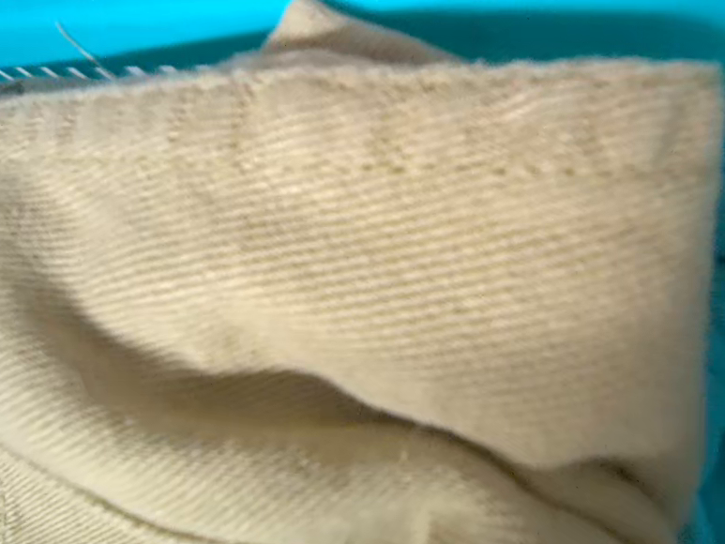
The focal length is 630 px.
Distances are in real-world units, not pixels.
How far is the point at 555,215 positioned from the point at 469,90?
0.71 inches

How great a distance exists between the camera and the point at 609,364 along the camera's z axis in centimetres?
7.3

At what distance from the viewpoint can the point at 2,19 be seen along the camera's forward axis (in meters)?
0.161

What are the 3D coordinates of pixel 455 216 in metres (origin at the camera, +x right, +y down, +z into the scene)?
(0.012, -0.006, 0.077)

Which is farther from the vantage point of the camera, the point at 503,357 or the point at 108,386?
the point at 108,386

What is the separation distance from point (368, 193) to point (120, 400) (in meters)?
0.053

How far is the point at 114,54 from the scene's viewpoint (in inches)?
5.90

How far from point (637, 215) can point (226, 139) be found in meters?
0.057

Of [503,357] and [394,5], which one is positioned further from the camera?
[394,5]

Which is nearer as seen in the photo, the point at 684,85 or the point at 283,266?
the point at 684,85

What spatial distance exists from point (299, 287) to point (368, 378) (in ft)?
0.048

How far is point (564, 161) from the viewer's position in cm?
7.2

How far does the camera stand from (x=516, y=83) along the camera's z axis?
7.5 centimetres

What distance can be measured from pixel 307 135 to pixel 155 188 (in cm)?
2.8

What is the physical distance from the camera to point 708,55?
0.266 ft

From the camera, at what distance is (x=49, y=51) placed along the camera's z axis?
6.36 inches

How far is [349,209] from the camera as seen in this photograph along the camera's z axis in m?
0.083

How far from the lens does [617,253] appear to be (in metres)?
0.071

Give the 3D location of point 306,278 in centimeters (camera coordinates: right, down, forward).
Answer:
(-0.7, 0.1, 8.7)

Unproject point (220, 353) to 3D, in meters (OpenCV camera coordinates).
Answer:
(-0.020, 0.011, 0.101)
